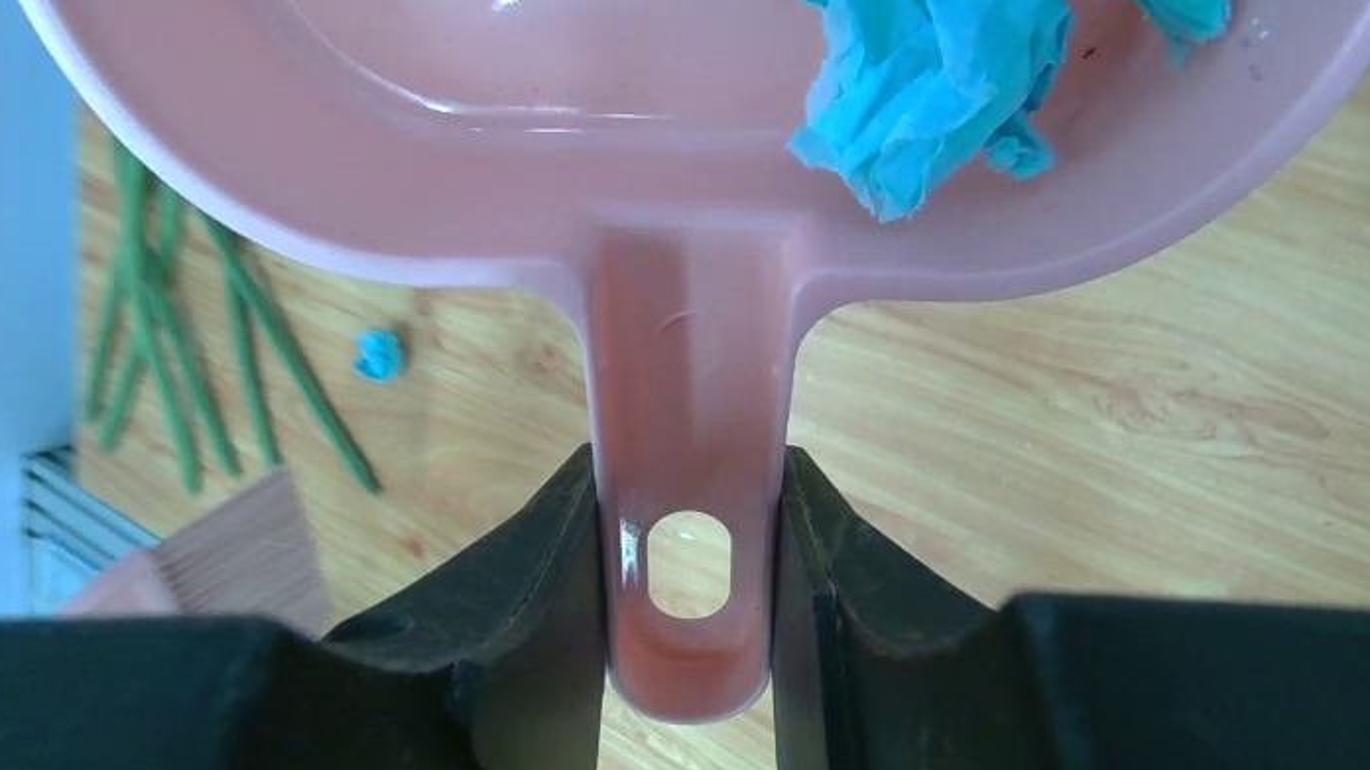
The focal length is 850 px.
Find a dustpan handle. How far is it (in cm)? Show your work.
Pixel: (687, 294)
Opposite edges: (599, 478), (780, 472)
Span in pixels = sqrt((780 - 599)^2 + (478 - 472)^2) = 181 px
Real span: about 2.5 cm
Distance = focal length * real span / span in pixels = 850 * 2.5 / 181 = 11.7 cm
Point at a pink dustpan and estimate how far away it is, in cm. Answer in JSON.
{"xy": [461, 85], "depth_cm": 11.7}
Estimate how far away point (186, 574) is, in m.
0.331
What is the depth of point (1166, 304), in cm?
33.9
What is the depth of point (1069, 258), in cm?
9.6
